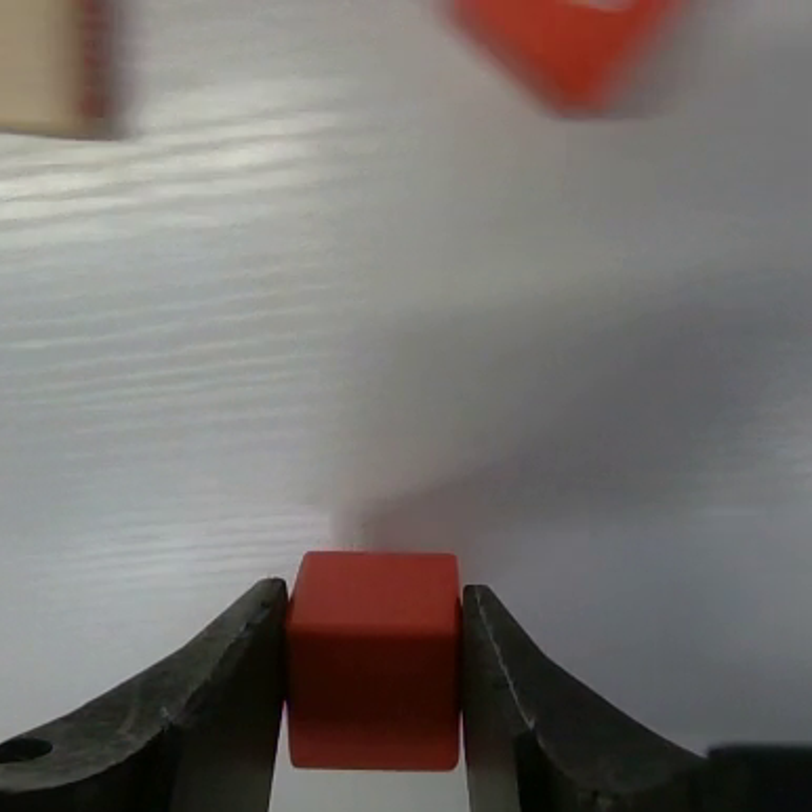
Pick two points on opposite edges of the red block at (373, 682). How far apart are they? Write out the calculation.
Actual size ≈ 3.6 cm
Opposite edges: (373, 554), (373, 768)
Apparent size = 768 − 554 = 214 px
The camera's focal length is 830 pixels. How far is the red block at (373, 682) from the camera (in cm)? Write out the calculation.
Distance = focal length × actual size / apparent size = 830 × 3.6 / 214 = 14.0 cm
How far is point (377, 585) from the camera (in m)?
0.138
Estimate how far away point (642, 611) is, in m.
0.184
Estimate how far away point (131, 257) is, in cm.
16.1
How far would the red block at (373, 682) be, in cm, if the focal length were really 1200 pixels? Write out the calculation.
Distance = focal length × actual size / apparent size = 1200 × 3.6 / 214 = 20.2 cm
